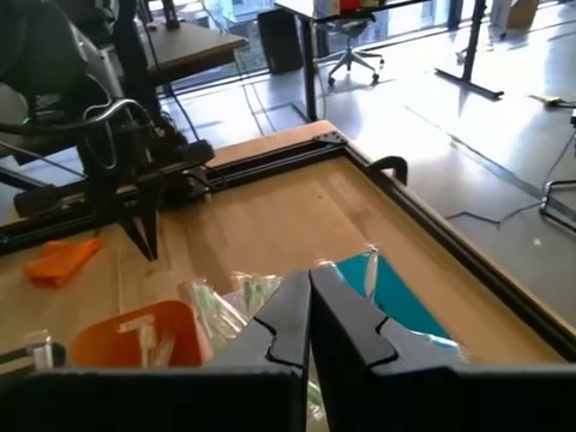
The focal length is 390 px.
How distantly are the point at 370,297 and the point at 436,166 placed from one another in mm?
2027

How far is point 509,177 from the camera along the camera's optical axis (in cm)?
215.4

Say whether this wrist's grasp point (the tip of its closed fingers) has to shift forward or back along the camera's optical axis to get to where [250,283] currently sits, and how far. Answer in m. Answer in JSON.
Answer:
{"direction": "forward", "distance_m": 0.384}

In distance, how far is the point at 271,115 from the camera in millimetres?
3052

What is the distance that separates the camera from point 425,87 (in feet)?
10.702

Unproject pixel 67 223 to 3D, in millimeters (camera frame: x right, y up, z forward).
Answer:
(-430, -15, 743)

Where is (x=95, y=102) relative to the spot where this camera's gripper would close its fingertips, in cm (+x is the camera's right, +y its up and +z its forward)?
(-18.0, 12.0, 23.2)

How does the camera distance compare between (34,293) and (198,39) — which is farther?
(198,39)

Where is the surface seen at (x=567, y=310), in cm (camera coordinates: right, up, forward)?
(102.6, -34.7, 145.4)

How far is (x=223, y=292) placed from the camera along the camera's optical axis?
583mm

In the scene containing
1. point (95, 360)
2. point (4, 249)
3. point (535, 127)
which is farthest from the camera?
point (535, 127)

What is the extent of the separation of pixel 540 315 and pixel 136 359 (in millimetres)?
505

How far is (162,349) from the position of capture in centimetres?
46.3

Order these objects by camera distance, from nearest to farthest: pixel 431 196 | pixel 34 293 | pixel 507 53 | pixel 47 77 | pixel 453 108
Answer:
pixel 47 77, pixel 34 293, pixel 431 196, pixel 453 108, pixel 507 53

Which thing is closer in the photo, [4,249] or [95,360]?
[95,360]

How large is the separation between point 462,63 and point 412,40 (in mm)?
829

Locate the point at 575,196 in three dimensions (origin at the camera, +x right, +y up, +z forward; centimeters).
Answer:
(141.2, 9.7, 194.3)

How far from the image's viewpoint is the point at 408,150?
249.2cm

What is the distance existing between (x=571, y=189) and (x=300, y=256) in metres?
1.965

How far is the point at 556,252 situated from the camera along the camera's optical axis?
1683 mm

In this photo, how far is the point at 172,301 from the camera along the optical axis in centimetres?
47.2

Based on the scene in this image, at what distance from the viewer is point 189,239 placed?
27.14 inches

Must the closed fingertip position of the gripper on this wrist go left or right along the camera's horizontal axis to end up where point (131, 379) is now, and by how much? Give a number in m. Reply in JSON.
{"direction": "left", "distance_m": 0.021}

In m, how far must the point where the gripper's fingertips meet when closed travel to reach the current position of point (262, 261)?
0.526

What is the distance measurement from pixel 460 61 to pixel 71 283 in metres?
3.824

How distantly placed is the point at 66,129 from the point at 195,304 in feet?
0.770

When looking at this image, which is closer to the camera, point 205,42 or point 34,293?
point 34,293
